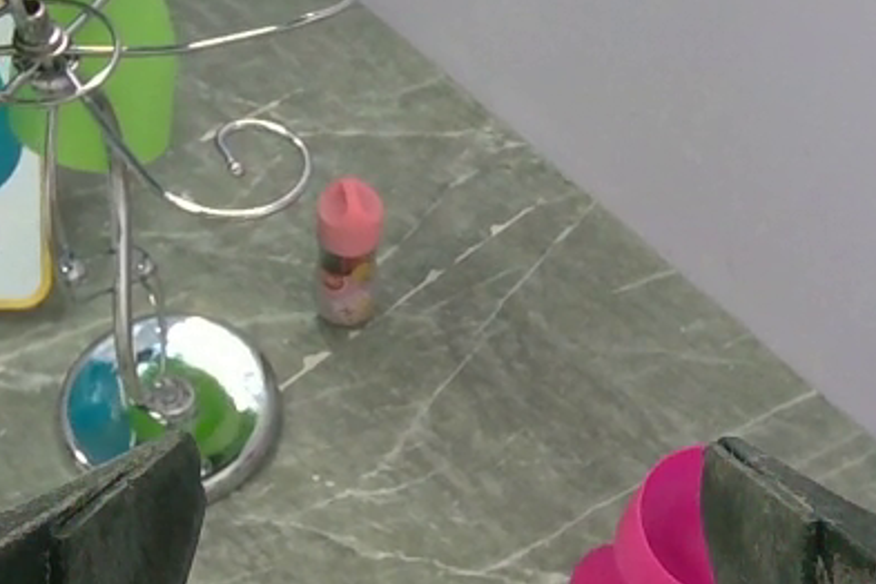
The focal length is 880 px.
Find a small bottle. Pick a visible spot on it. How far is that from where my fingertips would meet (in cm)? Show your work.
Where the fingertips would meet: at (466, 445), depth ≈ 14.9 cm
Small bottle: at (351, 208), depth ≈ 55.6 cm
Forward = object depth - fingertip depth = 55.6 - 14.9 = 40.7 cm
Right of the fingertips ≈ -8.2 cm
Down from the fingertips ≈ -10.4 cm
Distance = √(forward² + right² + down²) = √(40.7² + (-8.2)² + (-10.4)²) = 42.8 cm
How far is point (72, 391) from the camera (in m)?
0.586
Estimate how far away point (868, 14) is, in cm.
50.2
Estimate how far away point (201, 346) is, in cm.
61.7
